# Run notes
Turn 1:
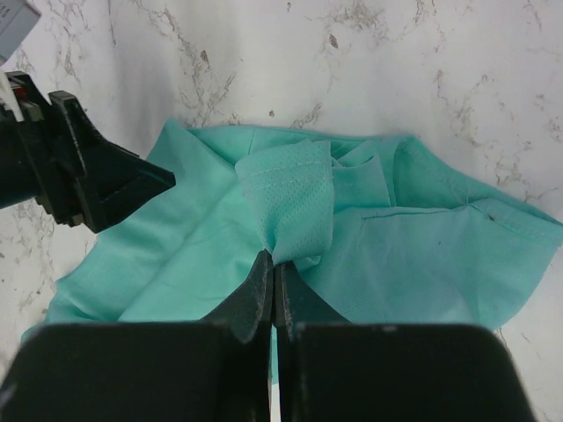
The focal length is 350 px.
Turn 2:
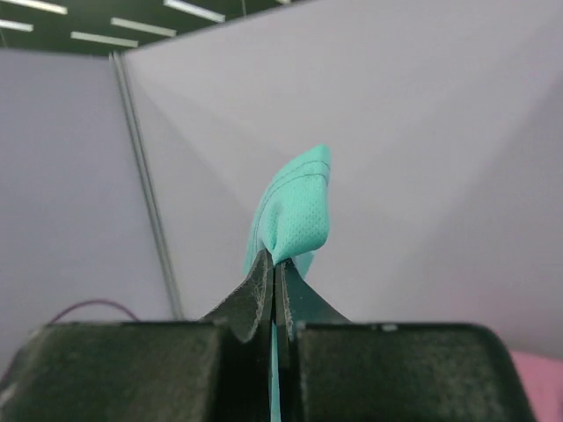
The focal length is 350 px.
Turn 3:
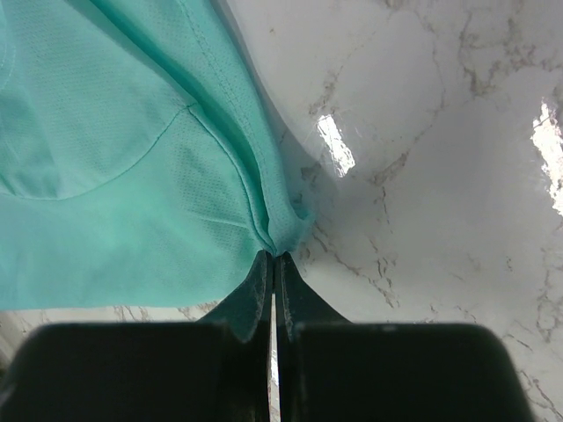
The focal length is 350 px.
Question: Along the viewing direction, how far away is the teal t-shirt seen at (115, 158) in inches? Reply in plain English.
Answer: It's roughly 7.0 inches from the lens.

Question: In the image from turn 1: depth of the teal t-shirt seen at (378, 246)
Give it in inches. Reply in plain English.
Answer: That's 9.6 inches.

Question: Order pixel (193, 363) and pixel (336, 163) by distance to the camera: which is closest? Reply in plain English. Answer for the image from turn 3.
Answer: Pixel (193, 363), it seems.

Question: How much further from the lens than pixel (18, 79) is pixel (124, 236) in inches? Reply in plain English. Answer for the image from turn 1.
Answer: Around 5.1 inches deeper.

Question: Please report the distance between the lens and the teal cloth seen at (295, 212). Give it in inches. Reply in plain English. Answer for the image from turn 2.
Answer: That's 5.4 inches.

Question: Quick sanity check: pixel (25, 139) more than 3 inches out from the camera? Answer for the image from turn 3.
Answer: Yes.

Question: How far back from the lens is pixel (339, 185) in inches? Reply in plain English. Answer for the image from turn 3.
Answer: Looks like 5.1 inches.

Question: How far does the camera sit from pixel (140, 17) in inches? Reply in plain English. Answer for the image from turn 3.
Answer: 5.3 inches.

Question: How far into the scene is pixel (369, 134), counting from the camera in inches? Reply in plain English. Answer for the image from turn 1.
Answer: 11.2 inches or so.

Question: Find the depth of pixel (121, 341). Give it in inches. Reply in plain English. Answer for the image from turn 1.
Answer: Pixel (121, 341) sits about 1.3 inches away.

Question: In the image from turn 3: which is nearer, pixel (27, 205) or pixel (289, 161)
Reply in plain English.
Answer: Looks like pixel (289, 161).

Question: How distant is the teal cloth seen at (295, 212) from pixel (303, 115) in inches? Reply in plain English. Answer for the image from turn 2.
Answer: The distance is about 28.8 inches.

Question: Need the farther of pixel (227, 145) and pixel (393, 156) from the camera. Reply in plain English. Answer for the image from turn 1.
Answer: The more distant is pixel (227, 145).

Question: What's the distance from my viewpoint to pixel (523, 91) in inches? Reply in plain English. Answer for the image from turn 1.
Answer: Its depth is about 9.7 inches.

